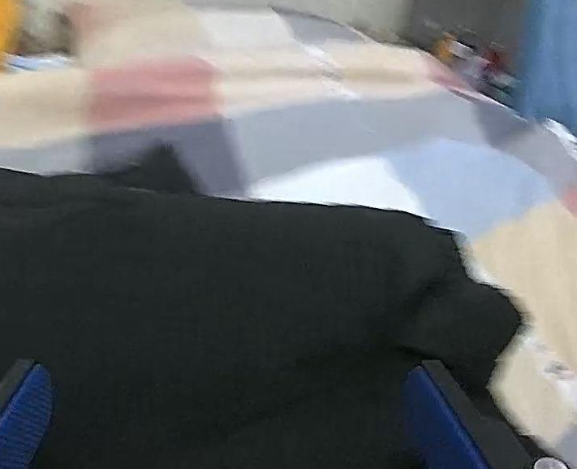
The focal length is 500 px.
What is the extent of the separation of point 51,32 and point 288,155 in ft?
2.156

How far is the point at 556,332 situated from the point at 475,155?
0.326 meters

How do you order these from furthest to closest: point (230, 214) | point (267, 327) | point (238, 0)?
point (238, 0)
point (230, 214)
point (267, 327)

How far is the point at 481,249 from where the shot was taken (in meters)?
0.544

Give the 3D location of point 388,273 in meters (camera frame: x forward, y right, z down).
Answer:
(0.241, 0.049, 0.019)

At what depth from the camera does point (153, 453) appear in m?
0.166

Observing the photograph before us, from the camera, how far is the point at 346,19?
120.0 cm

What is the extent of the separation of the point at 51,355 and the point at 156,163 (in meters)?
0.287

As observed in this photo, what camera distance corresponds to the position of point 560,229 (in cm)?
59.0

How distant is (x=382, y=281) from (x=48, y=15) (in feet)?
3.163

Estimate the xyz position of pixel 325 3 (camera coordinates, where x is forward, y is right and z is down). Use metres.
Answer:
(1.149, 0.105, -0.568)

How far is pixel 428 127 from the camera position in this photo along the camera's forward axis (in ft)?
2.392

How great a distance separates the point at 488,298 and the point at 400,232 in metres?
0.067

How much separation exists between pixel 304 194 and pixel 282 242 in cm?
32.8

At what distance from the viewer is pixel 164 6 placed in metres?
0.874

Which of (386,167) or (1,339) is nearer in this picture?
(1,339)

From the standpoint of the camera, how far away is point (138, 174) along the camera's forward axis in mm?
418

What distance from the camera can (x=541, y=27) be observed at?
93.6cm

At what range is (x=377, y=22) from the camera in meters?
1.250

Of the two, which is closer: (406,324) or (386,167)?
(406,324)

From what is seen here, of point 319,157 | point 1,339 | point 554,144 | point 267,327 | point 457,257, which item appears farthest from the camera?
point 554,144

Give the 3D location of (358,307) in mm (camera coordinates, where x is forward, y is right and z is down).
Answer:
(226, 32, 33)

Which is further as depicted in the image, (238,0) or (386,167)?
(238,0)
